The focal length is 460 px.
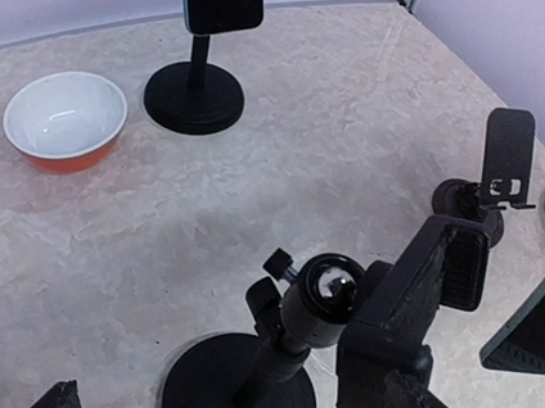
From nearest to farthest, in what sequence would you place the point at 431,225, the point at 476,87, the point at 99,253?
1. the point at 431,225
2. the point at 99,253
3. the point at 476,87

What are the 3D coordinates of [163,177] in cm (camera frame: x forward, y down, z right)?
(42.5, -2.5, -10.4)

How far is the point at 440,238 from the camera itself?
141mm

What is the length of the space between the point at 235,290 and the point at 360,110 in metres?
0.294

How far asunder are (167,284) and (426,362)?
11.03 inches

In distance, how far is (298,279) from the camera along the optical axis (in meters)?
0.153

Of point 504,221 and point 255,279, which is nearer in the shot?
point 255,279

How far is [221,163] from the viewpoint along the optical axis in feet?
1.478

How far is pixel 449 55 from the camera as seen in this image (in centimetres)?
69.4

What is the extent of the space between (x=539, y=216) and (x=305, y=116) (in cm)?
32.1

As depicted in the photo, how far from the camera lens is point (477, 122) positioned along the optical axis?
594mm

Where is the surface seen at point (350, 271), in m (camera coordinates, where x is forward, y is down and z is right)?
(0.153, 0.023, 0.027)

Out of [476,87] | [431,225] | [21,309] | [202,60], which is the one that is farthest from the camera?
[476,87]

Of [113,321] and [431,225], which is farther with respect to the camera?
[113,321]

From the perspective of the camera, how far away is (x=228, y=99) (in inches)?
19.25

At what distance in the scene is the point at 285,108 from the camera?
521 millimetres

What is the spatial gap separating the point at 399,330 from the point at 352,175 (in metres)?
0.365

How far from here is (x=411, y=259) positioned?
0.441ft

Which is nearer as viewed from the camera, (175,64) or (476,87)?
(175,64)

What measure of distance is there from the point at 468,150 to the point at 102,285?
460 millimetres

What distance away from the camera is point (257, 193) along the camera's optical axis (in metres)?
0.437

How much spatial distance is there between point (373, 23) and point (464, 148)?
28.4 centimetres

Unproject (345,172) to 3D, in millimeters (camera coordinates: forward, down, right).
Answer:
(479, -33, 77)
